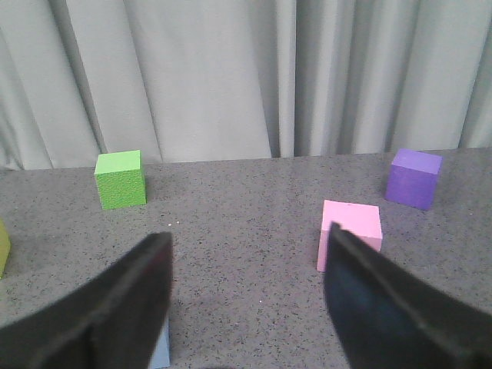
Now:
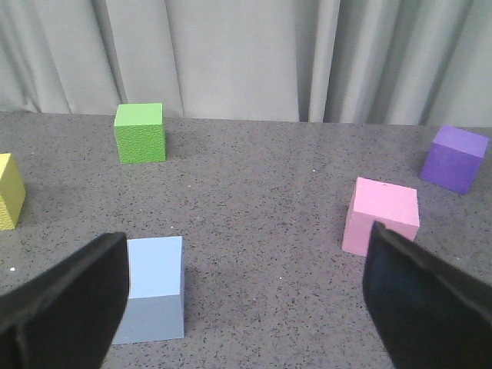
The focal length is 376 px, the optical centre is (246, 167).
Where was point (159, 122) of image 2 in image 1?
[137, 167]
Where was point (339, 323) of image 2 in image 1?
[318, 337]
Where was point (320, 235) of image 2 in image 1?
[296, 258]
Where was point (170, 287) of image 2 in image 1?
hidden
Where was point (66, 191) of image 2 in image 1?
[50, 240]
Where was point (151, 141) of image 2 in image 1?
[130, 185]
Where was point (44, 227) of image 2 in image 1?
[29, 275]
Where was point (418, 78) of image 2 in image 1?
[374, 109]
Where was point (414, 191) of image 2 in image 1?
[376, 208]
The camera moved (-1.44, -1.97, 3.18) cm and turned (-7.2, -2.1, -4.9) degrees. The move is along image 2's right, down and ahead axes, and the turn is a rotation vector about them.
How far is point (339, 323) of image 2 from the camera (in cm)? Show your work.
Same point in image 1: (318, 337)
Lens distortion: small
Without the rotation = (318, 337) rotated by (7.2, 2.1, 4.9) degrees = (316, 290)
Disparity in y = 290 - 323 = -33 px
Pixels from centre = 290 - 167 = 123 px
Depth = (focal length * move down - pixels from centre * move ahead) / disparity = (376 * (-1.97) - 123 * 3.18) / (-33) = (-740.72 - 391.14) / (-33) = -1131.86 / (-33) = 34.3 cm
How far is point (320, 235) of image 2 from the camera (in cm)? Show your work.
Same point in image 1: (296, 258)
Lens distortion: small
Without the rotation = (296, 258) rotated by (7.2, 2.1, 4.9) degrees = (303, 214)
Disparity in y = 214 - 235 = -21 px
Pixels from centre = 214 - 167 = 47 px
Depth = (focal length * move down - pixels from centre * move ahead) / disparity = (376 * (-1.97) - 47 * 3.18) / (-21) = (-740.72 - 149.46) / (-21) = -890.18 / (-21) = 42.4 cm
